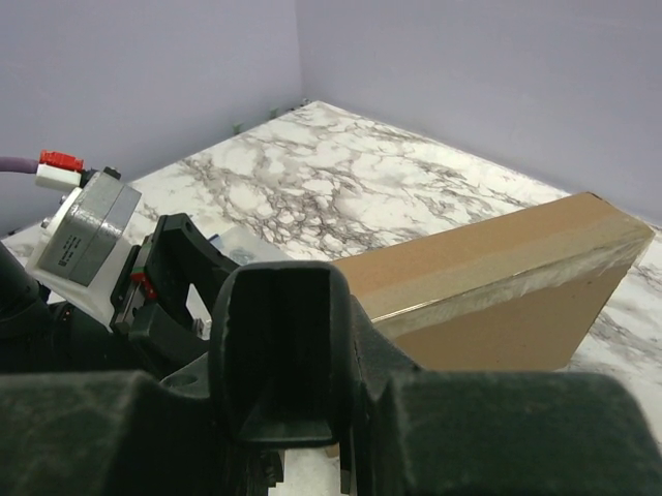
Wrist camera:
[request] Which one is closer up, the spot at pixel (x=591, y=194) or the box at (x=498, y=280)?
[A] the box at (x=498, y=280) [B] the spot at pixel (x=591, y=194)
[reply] [A]
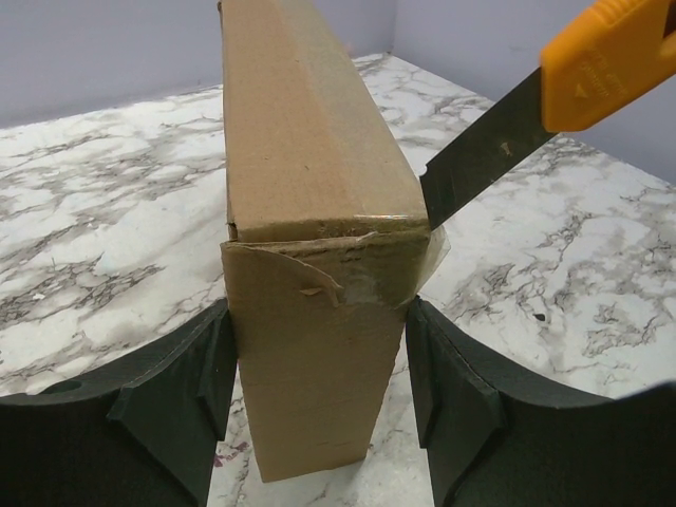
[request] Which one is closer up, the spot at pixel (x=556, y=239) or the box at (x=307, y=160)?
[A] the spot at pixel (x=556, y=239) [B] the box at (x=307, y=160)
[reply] [B]
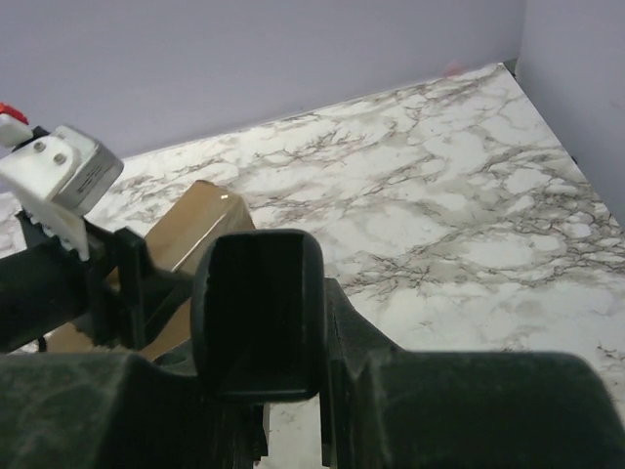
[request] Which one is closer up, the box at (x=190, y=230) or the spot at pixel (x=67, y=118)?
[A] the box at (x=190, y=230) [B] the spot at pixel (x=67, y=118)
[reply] [A]
